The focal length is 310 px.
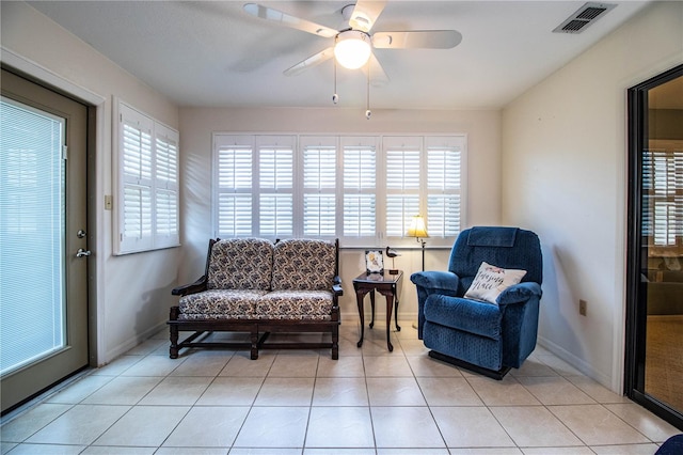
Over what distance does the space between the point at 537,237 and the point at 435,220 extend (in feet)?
3.64

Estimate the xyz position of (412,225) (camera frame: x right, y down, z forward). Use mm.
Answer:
(761, -17, 3297)

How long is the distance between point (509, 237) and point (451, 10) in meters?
1.89

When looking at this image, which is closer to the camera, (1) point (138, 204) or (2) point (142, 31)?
(2) point (142, 31)

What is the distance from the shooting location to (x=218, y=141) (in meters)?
3.60

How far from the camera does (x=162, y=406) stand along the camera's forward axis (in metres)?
1.98

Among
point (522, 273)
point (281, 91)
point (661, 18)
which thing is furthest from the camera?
point (281, 91)

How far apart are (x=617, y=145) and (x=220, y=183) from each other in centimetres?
363

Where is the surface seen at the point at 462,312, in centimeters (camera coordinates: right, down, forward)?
(93, 65, 237)

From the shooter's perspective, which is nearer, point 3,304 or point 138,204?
point 3,304

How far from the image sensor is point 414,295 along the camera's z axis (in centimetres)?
361

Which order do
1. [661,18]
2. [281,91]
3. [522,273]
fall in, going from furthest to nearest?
[281,91] → [522,273] → [661,18]

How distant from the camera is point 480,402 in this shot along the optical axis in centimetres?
203

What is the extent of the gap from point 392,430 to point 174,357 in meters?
1.95

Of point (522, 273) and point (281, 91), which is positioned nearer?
point (522, 273)

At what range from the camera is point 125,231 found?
2695mm

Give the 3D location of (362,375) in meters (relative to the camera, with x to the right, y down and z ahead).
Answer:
(0.16, 1.14, 2.38)

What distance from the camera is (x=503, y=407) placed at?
198 cm

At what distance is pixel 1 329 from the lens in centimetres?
185

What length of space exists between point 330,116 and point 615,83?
2.52 m

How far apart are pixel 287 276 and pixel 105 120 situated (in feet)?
6.76

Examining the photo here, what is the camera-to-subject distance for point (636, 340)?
6.74 feet

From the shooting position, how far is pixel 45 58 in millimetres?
2033
